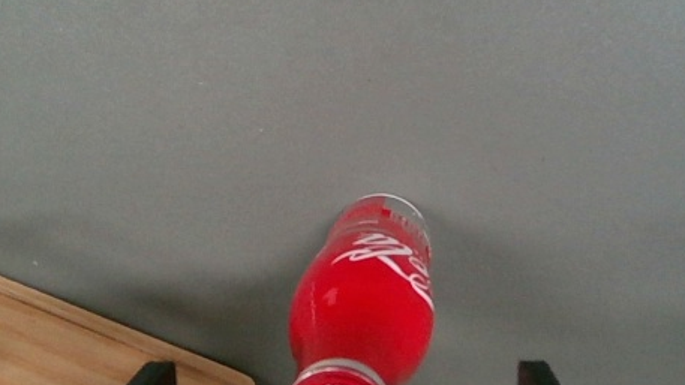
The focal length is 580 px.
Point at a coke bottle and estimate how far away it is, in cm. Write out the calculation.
Position in the image: (361, 309)
Edges: (289, 341), (423, 357)
Span in pixels = √((423 − 289)² + (357 − 341)²) = 135 px
Physical span ≈ 4.5 cm
Depth = focal length × physical span ÷ span in pixels = 580 × 4.5 ÷ 135 = 19.3 cm
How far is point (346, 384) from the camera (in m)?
0.15
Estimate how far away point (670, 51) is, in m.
0.29
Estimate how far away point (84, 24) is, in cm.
30.6
